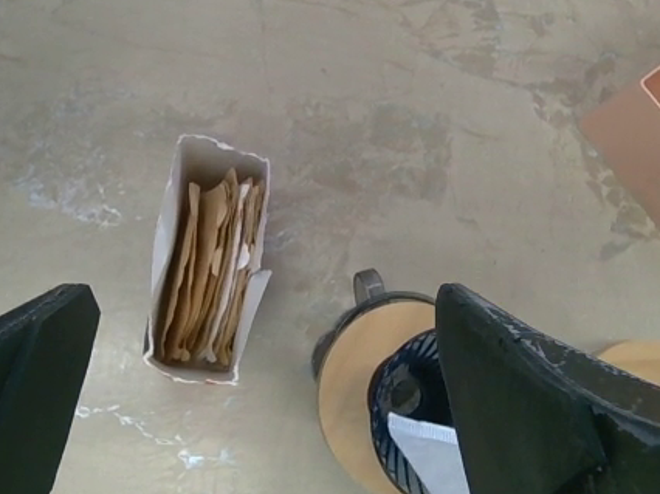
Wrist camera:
> What is the maximum extent of the coffee filter box located at x=208, y=276? [cm] A rough figure will do.
14
> What's the range from the camera to the coffee filter box located at x=208, y=276? [cm] A rough figure will do.
37
> Would you say the coffee filter box located at x=208, y=276 is wider than 14cm?
No
